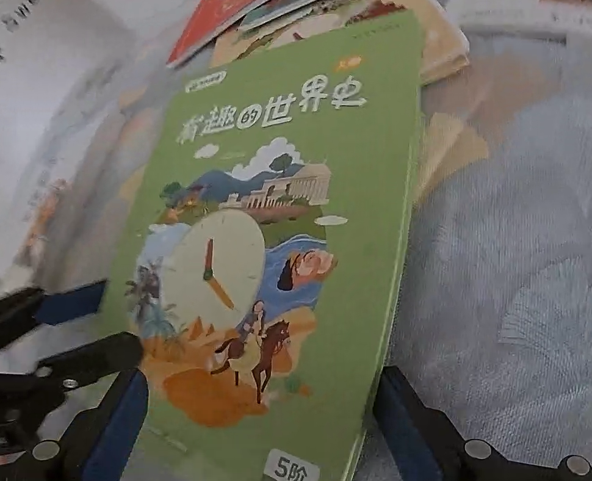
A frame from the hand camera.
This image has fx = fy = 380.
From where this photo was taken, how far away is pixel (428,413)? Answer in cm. ~8 cm.
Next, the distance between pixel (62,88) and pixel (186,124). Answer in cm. ~169 cm.
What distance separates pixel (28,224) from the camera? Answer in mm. ~329 mm.
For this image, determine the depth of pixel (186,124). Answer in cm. ~22 cm.
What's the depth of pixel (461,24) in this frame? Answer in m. ~0.16 m.
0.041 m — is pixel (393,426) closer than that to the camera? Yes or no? No.
